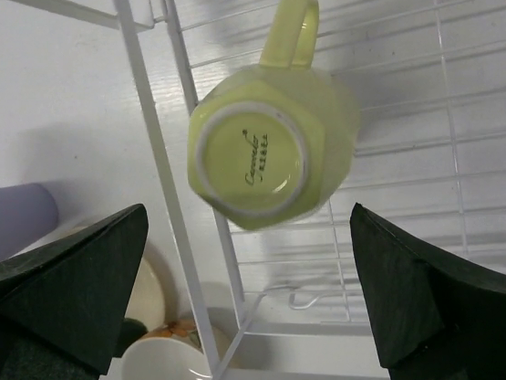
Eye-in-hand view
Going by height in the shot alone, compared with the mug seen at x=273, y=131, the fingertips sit lower.
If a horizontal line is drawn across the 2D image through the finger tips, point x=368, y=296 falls below it.
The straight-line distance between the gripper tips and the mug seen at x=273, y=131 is 5.0 centimeters.
